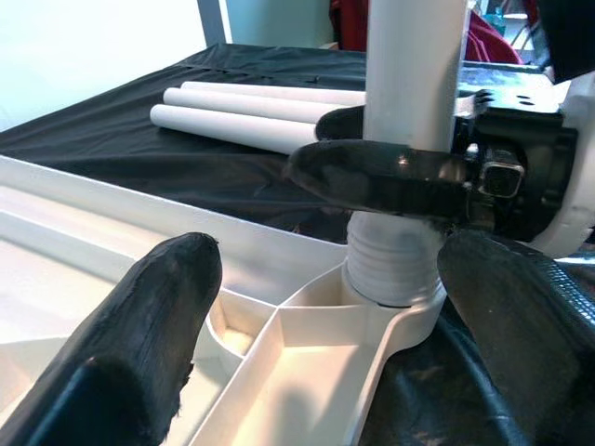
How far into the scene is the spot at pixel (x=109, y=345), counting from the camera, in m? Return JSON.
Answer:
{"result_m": 0.06}
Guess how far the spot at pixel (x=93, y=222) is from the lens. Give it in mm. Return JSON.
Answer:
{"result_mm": 296}
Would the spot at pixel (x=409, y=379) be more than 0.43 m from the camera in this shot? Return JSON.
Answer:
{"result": false}
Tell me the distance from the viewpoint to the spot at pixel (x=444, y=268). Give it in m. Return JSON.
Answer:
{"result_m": 0.10}
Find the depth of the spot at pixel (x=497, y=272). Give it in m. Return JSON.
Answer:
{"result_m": 0.08}
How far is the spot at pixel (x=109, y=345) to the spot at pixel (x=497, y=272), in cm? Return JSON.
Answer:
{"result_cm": 7}
